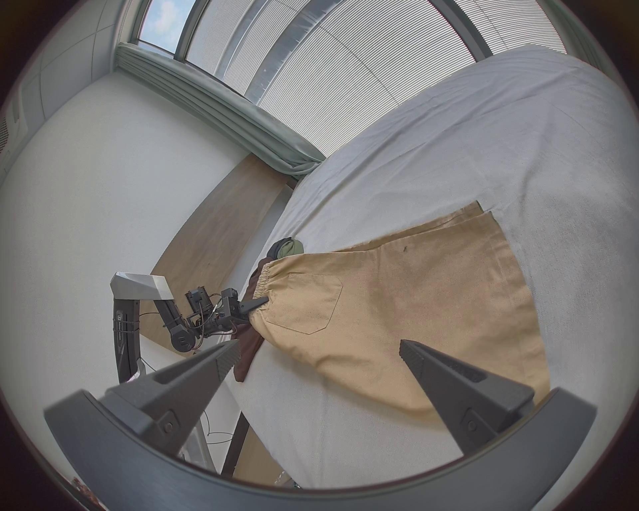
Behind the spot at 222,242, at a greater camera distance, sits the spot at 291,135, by 5.8 inches.
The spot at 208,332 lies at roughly 14.6 inches from the camera.
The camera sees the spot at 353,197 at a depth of 19.7 inches.
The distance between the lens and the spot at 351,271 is 12.6 inches.
